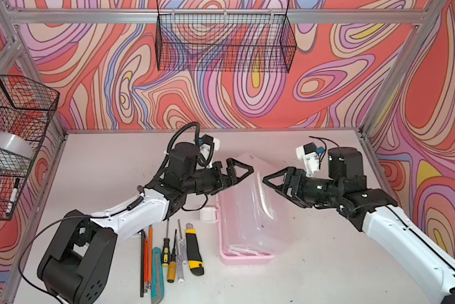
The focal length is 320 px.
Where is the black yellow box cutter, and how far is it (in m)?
(196, 265), 0.887 m
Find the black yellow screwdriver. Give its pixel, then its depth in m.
(165, 253), 0.897 m
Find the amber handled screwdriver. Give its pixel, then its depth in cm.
(171, 272), 86.6 cm
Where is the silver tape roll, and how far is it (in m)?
(13, 142), 0.751 m
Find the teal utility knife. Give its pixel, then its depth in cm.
(157, 291), 83.9 cm
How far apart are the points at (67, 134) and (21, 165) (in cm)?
52.6
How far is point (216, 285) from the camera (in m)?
0.863
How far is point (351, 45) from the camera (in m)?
1.025
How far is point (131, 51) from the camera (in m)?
1.038
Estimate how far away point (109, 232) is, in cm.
49.0
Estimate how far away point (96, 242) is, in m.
0.480
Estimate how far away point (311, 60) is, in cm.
105.5
